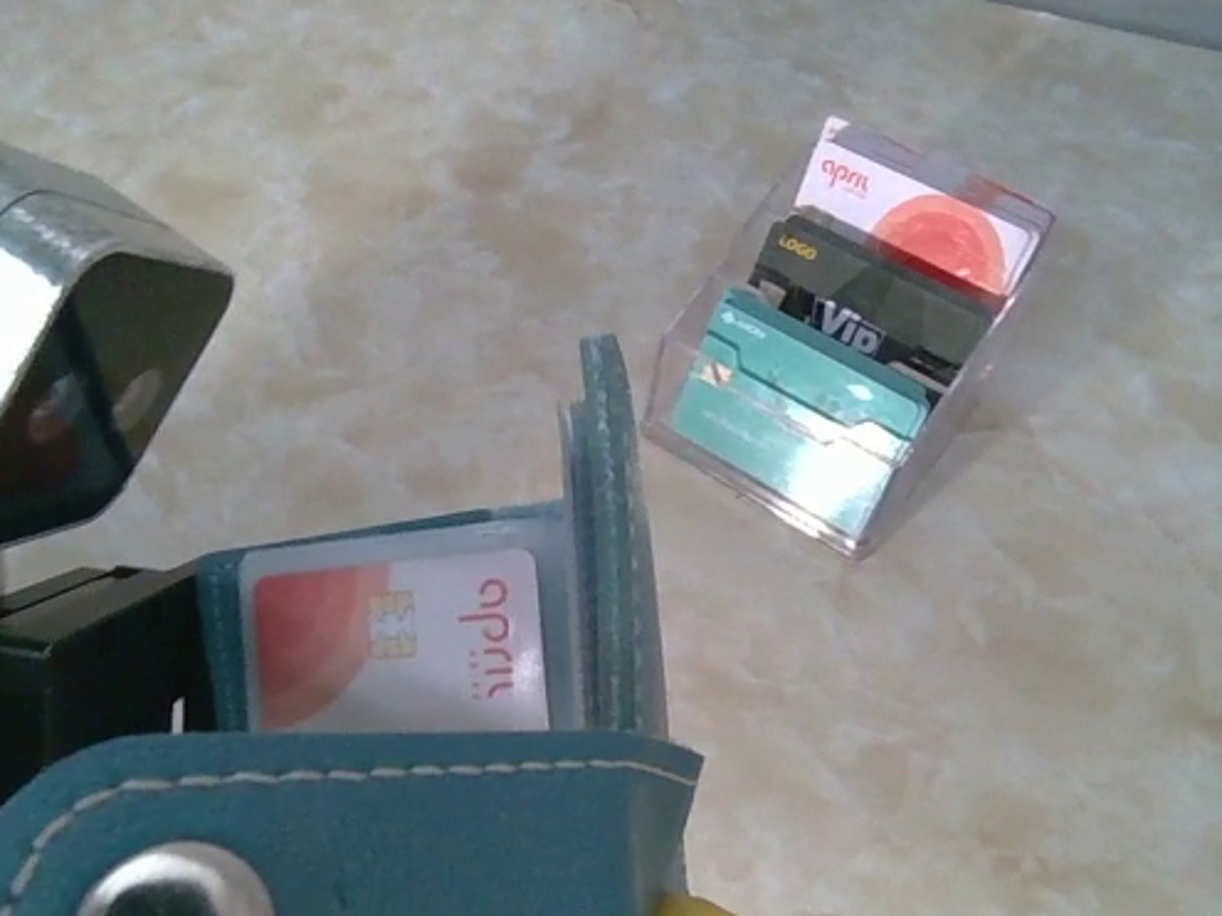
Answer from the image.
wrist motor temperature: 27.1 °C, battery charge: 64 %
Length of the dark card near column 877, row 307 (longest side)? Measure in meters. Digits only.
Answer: 0.086
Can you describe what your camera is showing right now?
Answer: A teal wallet with a white and red card in a clear sleeve is up close, and beyond it a clear plastic holder with several cards stands on a beige marbled surface.
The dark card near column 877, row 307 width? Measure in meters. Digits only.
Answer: 0.034
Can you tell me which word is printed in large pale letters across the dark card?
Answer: It says "Vip".
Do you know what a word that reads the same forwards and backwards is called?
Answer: It is called a palindrome.
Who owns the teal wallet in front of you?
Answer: I can't tell from the photo.
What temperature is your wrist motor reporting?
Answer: My wrist motor is at 27.1 °C.
